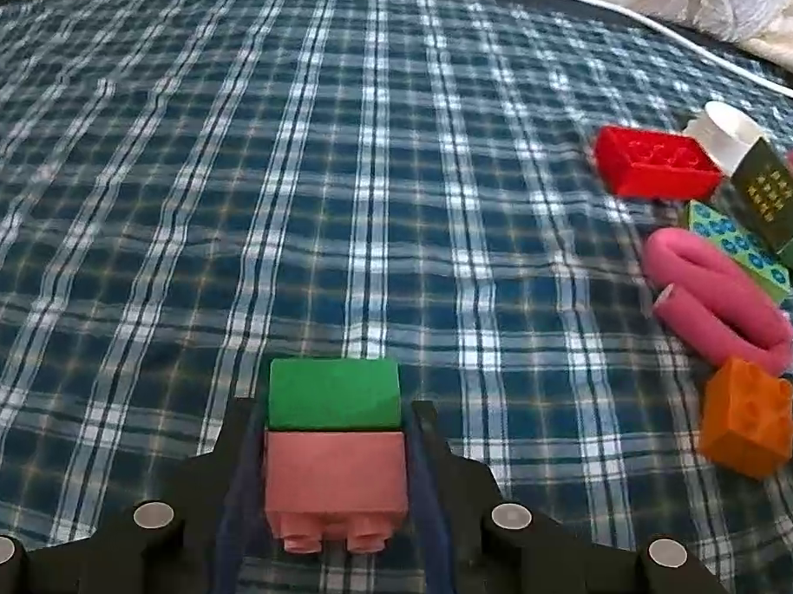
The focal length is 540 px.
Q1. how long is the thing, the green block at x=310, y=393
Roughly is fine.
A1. Approx. 3 cm

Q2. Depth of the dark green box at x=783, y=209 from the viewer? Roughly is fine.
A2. Approx. 18 cm

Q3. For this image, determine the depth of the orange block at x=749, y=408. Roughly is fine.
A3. Approx. 13 cm

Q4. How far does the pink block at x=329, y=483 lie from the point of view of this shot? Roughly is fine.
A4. Approx. 9 cm

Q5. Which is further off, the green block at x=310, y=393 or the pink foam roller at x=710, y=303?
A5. The pink foam roller

